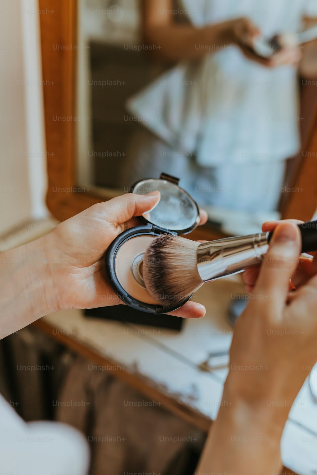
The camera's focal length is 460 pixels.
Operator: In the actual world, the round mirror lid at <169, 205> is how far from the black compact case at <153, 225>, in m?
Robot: Roughly 0.023 m.
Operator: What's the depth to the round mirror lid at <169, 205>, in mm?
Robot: Around 368 mm.
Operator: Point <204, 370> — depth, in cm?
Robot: Depth: 42.8 cm.
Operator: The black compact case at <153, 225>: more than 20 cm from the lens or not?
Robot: yes
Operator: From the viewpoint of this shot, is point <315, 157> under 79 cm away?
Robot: yes
